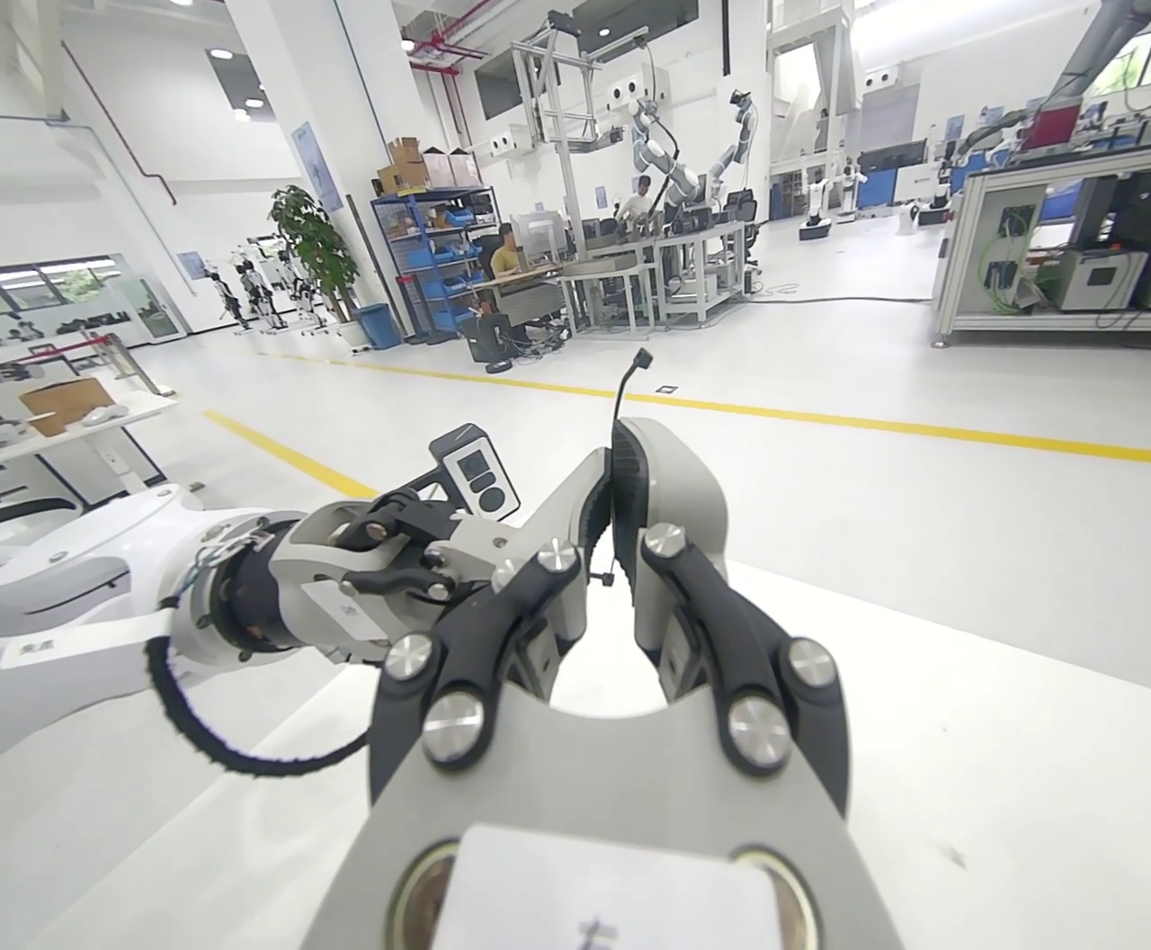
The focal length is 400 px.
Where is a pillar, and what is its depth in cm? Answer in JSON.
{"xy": [289, 91], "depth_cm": 389.9}
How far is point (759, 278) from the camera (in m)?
4.788
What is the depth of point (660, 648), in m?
0.090
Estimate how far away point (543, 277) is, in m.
4.003
